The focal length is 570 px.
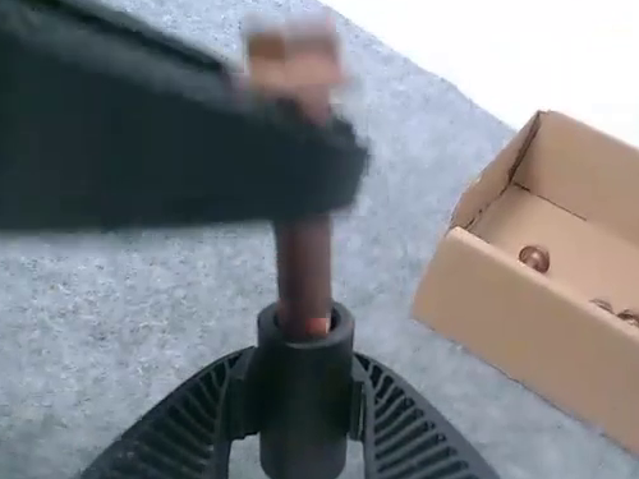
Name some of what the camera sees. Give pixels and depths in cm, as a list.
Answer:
- sleeve (302,424): 10.9 cm

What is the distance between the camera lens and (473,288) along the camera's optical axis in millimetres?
298

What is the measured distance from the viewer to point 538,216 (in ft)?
1.400

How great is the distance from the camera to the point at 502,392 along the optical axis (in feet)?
1.007

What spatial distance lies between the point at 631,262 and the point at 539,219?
7.1 centimetres

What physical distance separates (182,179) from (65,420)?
215 millimetres

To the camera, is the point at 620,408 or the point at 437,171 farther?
the point at 437,171

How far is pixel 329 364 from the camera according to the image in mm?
104

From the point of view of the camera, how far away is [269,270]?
0.333m

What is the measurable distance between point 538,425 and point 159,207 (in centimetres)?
28.2

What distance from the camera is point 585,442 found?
295mm

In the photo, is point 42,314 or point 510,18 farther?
point 510,18

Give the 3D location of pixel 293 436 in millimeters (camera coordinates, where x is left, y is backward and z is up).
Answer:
(5, -110, -38)

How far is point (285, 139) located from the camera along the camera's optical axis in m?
0.080

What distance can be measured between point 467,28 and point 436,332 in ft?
1.088

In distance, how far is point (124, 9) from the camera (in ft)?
1.697

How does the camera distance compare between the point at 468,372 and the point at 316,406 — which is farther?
the point at 468,372

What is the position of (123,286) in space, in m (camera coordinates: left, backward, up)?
(0.102, -0.303, -0.025)
